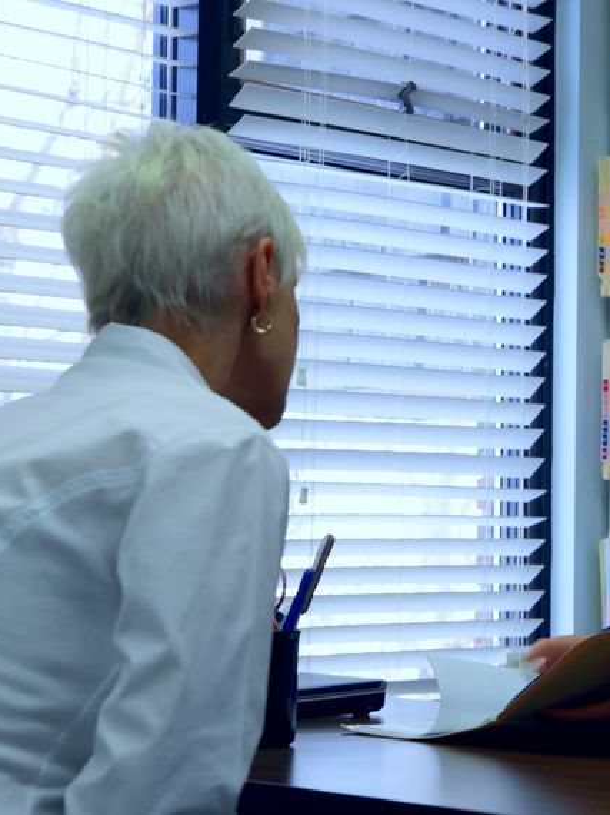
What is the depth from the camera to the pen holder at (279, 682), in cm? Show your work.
Edges: (291, 629), (276, 749)
Actual size across the view ≈ 12.4 cm
Size in pixels = √((291 - 276)² + (749 - 629)²) = 121 px
Focal length ≈ 1690 px
Distance = focal length · actual size / size in pixels = 1690 · 12.4 / 121 = 173.2 cm
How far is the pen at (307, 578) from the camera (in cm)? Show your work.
Edges: (334, 536), (283, 631)
Actual size across the view ≈ 11.3 cm
Size in pixels = √((334 - 283)² + (631 - 536)²) = 108 px
Distance = focal length · actual size / size in pixels = 1690 · 11.3 / 108 = 176.8 cm
